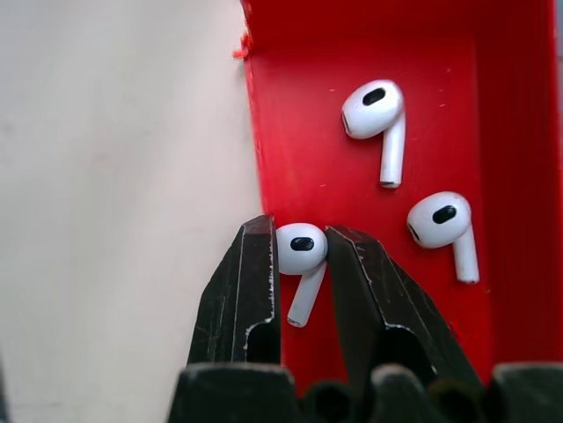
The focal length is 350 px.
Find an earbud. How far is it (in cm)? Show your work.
Pixel: (438, 220)
Edge pixels: (417, 243), (474, 235)
Size in pixels = √((474 − 417)² + (243 − 235)²) = 58 px
Physical size ≈ 1.6 cm
Depth = focal length × physical size ÷ size in pixels = 350 × 1.6 ÷ 58 = 9.7 cm
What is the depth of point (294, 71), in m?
0.10
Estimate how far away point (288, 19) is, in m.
0.09
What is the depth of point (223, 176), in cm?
10.8
